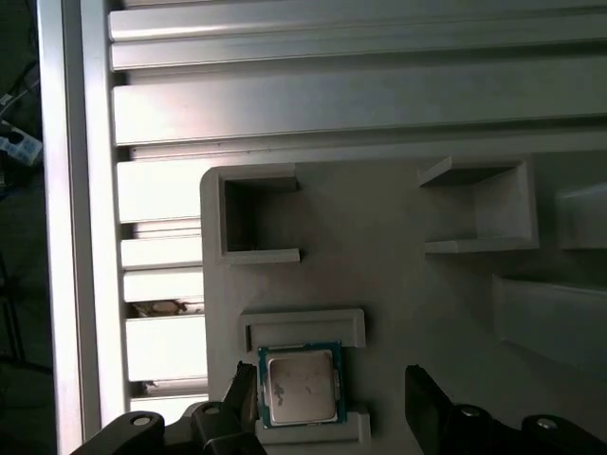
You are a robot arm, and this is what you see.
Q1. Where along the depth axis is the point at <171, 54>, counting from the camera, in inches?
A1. ~8 inches

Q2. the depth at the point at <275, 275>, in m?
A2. ~0.18 meters

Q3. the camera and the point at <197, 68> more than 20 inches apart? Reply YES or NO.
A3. NO

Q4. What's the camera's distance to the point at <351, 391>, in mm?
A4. ~181 millimeters

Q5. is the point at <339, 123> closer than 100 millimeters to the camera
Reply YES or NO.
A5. NO

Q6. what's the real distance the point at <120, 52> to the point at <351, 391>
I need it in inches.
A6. ~8 inches

